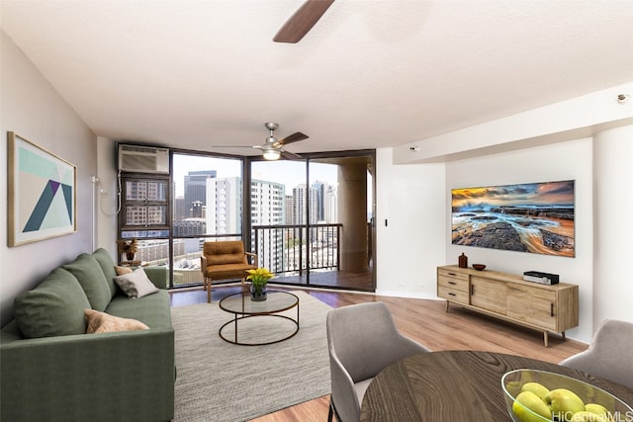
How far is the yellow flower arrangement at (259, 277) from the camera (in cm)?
336.4
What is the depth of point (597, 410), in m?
0.80
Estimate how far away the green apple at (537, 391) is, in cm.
91.7
